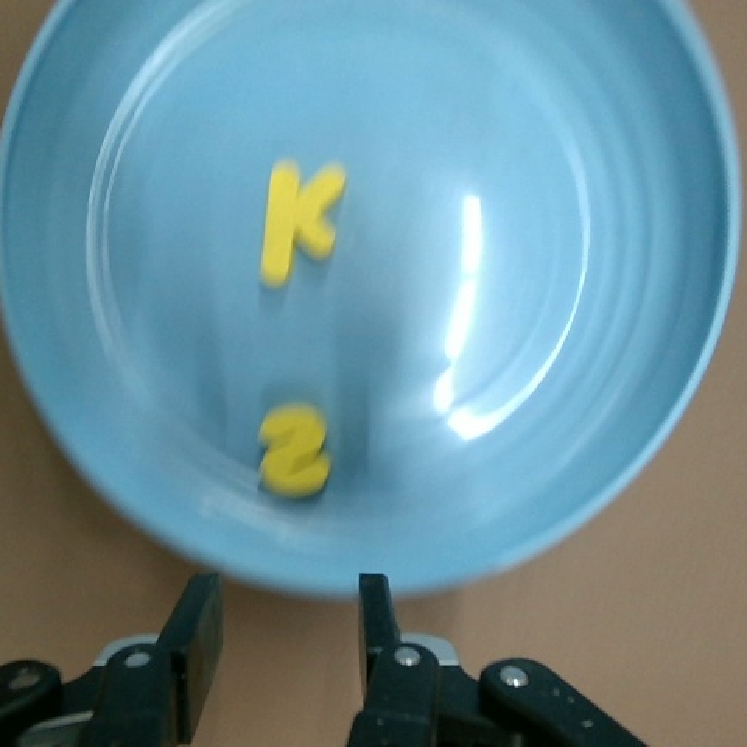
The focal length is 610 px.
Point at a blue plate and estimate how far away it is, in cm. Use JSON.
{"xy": [498, 341], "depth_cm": 17.9}
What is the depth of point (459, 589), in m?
0.192
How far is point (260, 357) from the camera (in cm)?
18.5
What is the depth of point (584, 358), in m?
0.174
